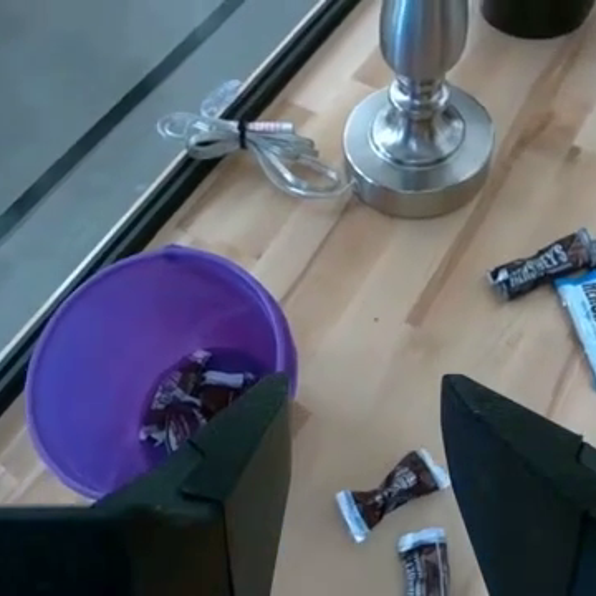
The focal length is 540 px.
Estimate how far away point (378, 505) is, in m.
0.337
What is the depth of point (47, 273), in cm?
152.7
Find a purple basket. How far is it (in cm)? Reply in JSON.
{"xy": [173, 303], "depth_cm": 36.6}
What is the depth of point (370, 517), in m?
0.334
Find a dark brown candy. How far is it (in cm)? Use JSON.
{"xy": [567, 257], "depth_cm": 40.2}
